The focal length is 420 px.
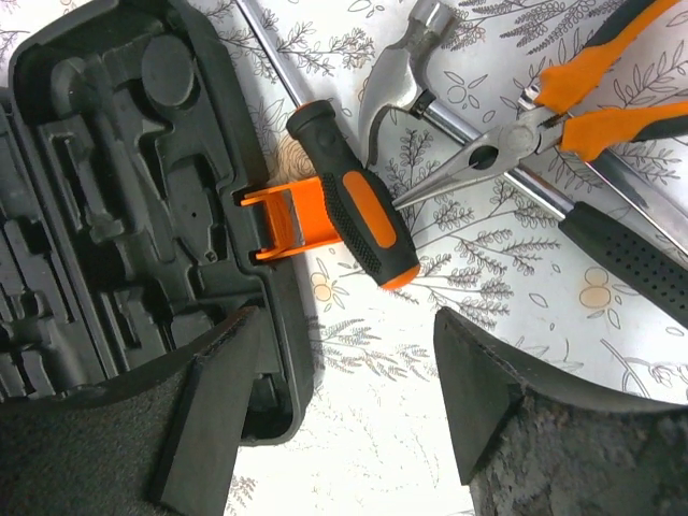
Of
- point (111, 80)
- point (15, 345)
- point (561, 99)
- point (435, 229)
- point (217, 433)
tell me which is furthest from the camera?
point (15, 345)

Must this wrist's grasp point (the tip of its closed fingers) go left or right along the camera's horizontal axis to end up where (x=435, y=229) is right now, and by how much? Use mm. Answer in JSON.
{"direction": "right", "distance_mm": 45}

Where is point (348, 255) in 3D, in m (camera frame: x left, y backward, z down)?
(-0.001, -0.233, -0.004)

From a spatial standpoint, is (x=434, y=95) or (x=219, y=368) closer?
(x=219, y=368)

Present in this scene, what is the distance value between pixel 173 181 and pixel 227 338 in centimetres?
15.4

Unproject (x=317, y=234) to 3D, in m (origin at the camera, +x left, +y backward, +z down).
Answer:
(0.016, -0.229, -0.015)

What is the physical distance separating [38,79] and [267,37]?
0.148m

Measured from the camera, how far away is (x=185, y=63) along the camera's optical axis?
21.4 cm

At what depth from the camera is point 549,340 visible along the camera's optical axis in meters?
0.206

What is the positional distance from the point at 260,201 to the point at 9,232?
0.690 ft

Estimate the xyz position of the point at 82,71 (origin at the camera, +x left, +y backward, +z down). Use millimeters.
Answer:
(160, -251, -116)

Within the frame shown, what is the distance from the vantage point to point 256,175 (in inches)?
8.32

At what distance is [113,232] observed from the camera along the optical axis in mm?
265

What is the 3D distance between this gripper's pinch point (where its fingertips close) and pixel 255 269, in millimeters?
82

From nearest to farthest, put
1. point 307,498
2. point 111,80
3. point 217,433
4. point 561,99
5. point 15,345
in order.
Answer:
point 217,433 → point 561,99 → point 111,80 → point 307,498 → point 15,345

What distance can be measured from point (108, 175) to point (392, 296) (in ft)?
0.613

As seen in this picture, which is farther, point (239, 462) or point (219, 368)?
point (239, 462)

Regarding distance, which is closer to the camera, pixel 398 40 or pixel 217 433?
pixel 217 433

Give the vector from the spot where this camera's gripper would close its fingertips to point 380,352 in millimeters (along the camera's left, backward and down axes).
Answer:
(-19, -92, 32)

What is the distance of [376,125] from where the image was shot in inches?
7.86

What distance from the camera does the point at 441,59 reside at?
0.625 ft

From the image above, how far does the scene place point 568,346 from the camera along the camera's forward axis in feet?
0.669

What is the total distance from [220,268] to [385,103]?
5.38 inches

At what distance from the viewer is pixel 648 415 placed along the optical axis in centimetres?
4.3

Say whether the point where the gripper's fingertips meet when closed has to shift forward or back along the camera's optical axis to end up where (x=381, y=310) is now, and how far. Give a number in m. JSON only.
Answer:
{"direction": "forward", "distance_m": 0.085}

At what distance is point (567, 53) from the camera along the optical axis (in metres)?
0.173

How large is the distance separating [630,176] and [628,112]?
0.031 metres
